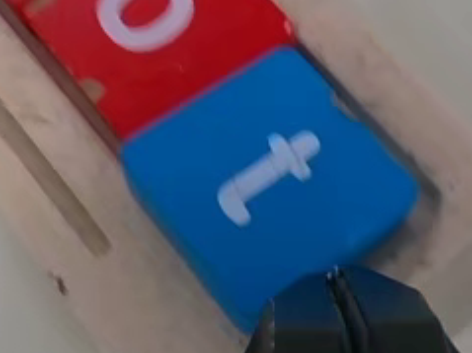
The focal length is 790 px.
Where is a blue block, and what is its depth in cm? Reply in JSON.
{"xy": [273, 192], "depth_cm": 10.9}
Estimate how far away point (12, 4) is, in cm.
12.7
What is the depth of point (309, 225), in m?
0.107
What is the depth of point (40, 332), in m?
0.116
